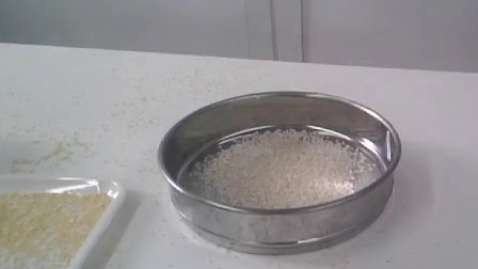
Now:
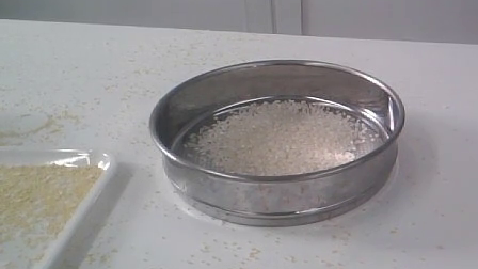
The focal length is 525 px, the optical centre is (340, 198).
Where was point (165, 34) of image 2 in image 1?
[171, 61]
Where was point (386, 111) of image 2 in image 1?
[384, 142]
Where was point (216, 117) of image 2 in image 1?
[220, 146]
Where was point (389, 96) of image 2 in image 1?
[387, 130]
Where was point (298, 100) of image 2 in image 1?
[298, 129]
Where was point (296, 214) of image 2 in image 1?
[297, 243]
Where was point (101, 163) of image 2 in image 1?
[111, 192]
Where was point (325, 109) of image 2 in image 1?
[325, 138]
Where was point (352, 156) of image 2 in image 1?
[351, 185]
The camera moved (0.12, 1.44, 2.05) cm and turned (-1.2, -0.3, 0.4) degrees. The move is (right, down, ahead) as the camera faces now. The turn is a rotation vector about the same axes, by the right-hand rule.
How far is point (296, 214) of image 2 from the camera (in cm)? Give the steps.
Match in image 1: (297, 243)
Lens distortion: small
Without the rotation = (297, 243) rotated by (1.2, 0.3, -0.4) degrees = (300, 232)
Shift in y = 232 − 214 = 18 px
Pixels from centre = 232 − 198 = 34 px
Depth = (focal length × move down − pixels from centre × move ahead) ÷ shift = (525 × 1.44 − 34 × 2.05) ÷ 18 = (756 − 69.7) ÷ 18 = 686.3 ÷ 18 = 38.1 cm
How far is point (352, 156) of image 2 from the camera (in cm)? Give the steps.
Match in image 1: (351, 185)
Lens distortion: small
Without the rotation = (351, 185) rotated by (1.2, 0.3, -0.4) degrees = (354, 174)
Shift in y = 174 − 156 = 18 px
Pixels from centre = 174 − 198 = -24 px
Depth = (focal length × move down − pixels from centre × move ahead) ÷ shift = (525 × 1.44 − (-24) × 2.05) ÷ 18 = (756 − (-49.2)) ÷ 18 = 805.2 ÷ 18 = 44.7 cm
